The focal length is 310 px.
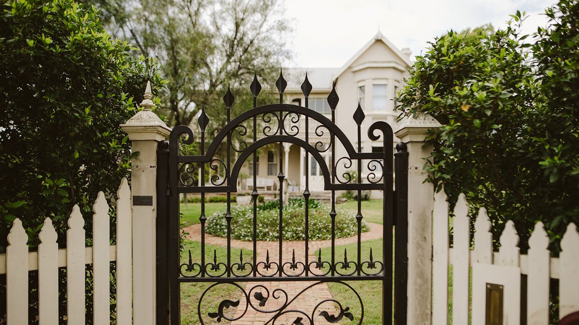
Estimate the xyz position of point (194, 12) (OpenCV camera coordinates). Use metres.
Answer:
(-3.37, -5.29, 10.85)

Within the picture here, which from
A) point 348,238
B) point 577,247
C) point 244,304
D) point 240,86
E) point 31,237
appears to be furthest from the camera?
point 240,86

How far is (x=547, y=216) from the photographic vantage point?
2115 millimetres

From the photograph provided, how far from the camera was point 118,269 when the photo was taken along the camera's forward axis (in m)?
2.43

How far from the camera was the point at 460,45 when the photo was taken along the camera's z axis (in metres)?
2.62

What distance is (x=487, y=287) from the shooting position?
7.07 feet

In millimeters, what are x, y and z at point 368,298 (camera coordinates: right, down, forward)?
(1222, 2091, 4730)

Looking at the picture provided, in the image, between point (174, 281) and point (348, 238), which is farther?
point (348, 238)

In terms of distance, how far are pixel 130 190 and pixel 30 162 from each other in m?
0.86

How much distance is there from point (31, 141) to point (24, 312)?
1.28m

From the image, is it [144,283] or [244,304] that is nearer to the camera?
[144,283]

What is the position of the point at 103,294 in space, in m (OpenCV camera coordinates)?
(-1.43, 1.02, 2.37)

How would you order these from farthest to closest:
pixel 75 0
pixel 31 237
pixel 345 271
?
pixel 345 271
pixel 75 0
pixel 31 237

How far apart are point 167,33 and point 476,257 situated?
10205mm

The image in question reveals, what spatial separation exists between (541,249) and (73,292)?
10.7ft

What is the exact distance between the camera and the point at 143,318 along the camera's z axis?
249 cm

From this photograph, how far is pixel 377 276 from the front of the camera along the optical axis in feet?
8.61

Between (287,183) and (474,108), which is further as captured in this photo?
(287,183)

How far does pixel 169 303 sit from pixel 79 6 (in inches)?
109

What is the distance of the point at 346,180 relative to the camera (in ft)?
8.58

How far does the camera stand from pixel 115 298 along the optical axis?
2719 millimetres

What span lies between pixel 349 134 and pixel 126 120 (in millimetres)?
16556

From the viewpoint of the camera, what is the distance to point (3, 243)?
7.43 ft
